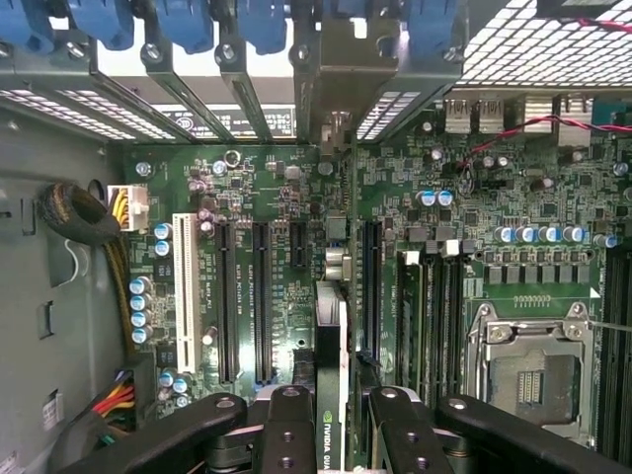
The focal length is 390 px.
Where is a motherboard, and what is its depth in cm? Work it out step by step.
Position in the image: (472, 280)
Opposite edges: (132, 269), (605, 291)
Apparent size = √((605 - 132)² + (291 - 269)²) = 474 px
Physical size ≈ 27.4 cm
Distance = focal length × physical size / apparent size = 390 × 27.4 / 474 = 22.5 cm
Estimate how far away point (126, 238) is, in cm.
21.3
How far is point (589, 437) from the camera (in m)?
0.231
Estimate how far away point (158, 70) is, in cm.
10.8
